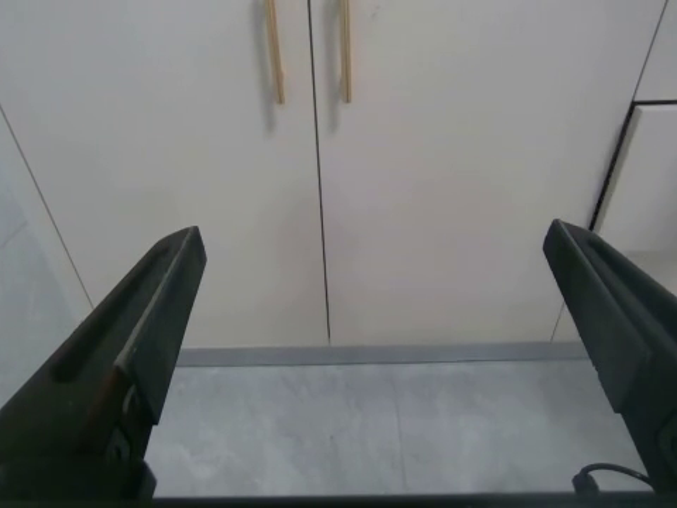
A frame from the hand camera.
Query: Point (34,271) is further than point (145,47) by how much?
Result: 15.4 cm
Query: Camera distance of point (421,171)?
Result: 64.7 cm
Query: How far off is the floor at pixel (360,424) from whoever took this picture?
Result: 85.6 cm
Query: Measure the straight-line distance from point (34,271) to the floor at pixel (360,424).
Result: 60.4 cm
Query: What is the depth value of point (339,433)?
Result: 84.2 cm
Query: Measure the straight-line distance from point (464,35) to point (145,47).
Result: 37.8 cm
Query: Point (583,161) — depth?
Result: 63.9 cm
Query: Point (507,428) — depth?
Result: 83.9 cm
